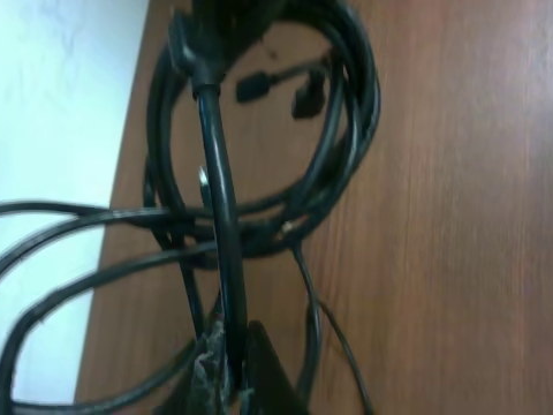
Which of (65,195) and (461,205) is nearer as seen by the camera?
(461,205)

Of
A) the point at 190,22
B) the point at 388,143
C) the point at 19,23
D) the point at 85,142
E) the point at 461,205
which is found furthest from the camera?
the point at 85,142

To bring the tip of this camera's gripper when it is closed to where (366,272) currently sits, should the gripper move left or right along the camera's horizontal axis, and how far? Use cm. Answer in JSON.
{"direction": "right", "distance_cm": 11.0}

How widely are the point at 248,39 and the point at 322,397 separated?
394 mm

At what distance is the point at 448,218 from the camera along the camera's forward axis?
40.9 centimetres

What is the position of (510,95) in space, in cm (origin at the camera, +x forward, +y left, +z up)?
(41.2, -24.4, 11.8)

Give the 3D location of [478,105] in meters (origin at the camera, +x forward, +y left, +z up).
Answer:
(0.423, -0.217, 0.110)

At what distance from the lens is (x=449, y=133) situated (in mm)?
428

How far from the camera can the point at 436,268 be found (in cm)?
40.4

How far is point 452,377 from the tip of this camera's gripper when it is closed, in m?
0.358

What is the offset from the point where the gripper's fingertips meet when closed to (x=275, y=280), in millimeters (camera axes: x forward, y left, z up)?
(381, -8, -59)

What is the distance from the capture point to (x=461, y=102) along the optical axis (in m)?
0.431

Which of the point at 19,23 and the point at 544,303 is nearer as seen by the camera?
the point at 544,303

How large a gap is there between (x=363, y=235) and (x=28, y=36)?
1.784 feet

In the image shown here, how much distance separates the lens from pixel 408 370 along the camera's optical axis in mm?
392

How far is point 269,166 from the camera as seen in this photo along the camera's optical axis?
51.8cm

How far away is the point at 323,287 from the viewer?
44.8cm

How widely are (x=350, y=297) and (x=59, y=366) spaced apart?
46.7 cm

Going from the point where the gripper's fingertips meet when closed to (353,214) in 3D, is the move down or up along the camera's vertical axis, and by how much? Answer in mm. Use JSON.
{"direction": "up", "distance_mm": 25}

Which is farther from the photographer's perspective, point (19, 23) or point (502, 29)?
point (19, 23)

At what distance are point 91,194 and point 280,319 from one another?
38.6 centimetres

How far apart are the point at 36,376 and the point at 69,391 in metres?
0.072

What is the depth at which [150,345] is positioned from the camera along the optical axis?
53.6 cm

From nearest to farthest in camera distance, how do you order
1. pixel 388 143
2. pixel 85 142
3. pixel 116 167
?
pixel 388 143
pixel 85 142
pixel 116 167

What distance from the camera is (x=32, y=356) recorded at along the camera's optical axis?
20.47 inches

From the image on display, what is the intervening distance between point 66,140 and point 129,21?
0.898 feet

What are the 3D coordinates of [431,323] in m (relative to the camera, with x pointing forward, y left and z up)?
(0.394, -0.156, -0.118)
